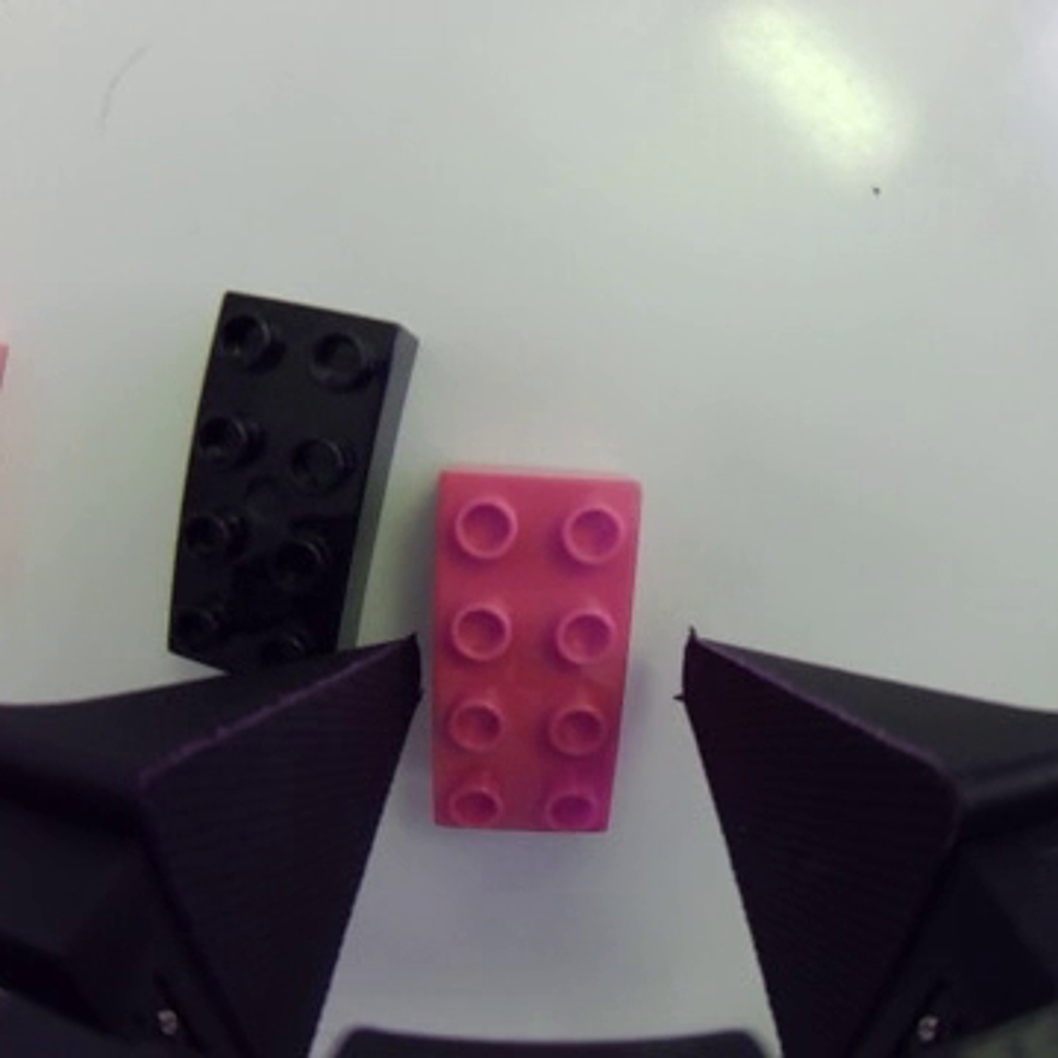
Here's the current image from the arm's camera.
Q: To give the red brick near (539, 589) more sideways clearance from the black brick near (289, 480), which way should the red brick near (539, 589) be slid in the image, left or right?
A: right
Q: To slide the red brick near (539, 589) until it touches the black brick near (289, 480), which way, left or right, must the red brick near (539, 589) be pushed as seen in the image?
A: left
